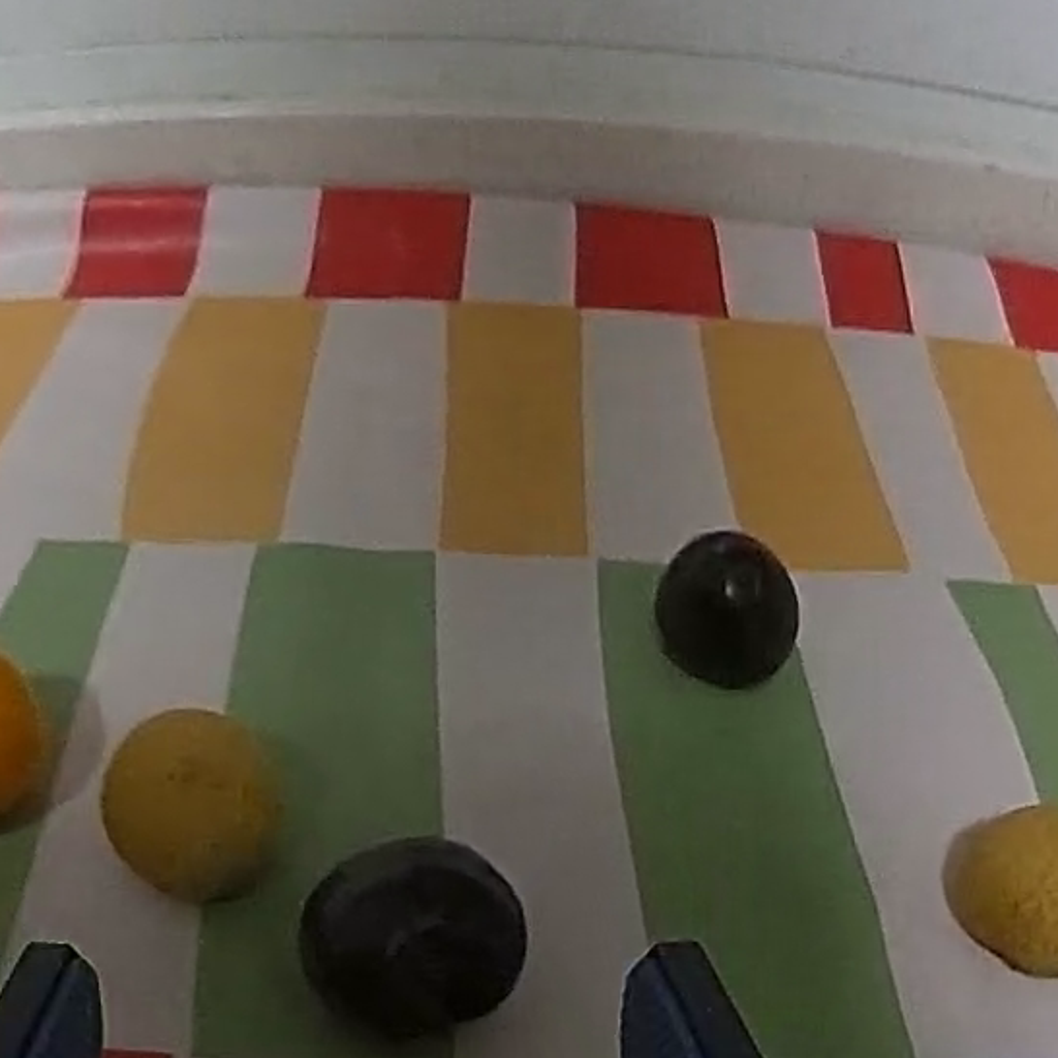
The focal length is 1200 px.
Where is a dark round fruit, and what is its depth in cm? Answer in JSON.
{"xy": [413, 936], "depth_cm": 15.3}
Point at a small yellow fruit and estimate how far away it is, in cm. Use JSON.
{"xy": [1026, 874], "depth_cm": 15.9}
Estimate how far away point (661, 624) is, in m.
0.22
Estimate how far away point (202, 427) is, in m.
0.28
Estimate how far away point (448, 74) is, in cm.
32.1
